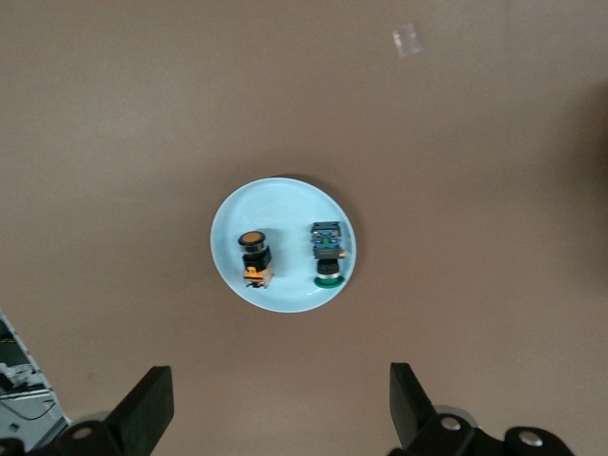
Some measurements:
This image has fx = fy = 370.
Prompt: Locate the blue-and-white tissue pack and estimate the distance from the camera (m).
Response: This photo doesn't show any blue-and-white tissue pack.

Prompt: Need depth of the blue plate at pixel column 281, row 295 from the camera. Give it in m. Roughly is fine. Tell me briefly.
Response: The camera is 0.50 meters from the blue plate at pixel column 281, row 295.

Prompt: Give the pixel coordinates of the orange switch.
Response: column 253, row 256

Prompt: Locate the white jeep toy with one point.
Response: I can't tell, because I don't see any white jeep toy.

